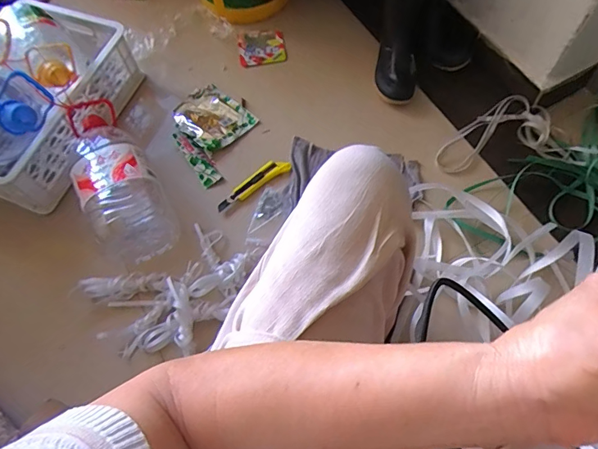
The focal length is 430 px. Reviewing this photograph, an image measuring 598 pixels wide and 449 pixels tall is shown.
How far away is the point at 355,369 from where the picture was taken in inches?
9.20

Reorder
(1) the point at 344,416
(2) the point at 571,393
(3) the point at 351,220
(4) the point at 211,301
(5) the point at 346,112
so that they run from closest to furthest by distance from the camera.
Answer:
(2) the point at 571,393, (1) the point at 344,416, (3) the point at 351,220, (4) the point at 211,301, (5) the point at 346,112

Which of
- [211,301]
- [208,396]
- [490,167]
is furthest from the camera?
[490,167]

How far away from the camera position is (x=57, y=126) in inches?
36.57

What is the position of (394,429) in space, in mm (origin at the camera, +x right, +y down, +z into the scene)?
(49, 105, 224)

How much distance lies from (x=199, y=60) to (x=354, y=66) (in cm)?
41.1

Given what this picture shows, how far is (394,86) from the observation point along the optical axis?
3.339ft

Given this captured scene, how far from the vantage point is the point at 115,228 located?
0.81 meters

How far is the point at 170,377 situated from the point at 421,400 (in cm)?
15.1

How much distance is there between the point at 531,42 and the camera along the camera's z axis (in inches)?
35.98

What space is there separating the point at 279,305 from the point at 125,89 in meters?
0.91

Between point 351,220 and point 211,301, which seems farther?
point 211,301

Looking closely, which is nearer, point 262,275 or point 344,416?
point 344,416

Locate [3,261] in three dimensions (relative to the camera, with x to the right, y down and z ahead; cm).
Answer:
(-84.1, 10.6, 123.4)

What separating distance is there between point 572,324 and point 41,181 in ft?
3.37

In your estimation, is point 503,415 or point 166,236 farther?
point 166,236

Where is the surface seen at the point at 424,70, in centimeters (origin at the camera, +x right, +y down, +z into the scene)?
(31.1, -38.2, 107.2)

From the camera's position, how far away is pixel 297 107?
3.509 feet

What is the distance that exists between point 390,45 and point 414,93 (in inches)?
4.80

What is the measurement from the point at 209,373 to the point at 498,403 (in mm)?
160

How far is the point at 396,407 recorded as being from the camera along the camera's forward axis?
22.0 centimetres

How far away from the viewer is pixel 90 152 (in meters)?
0.85

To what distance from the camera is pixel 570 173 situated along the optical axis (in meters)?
0.92
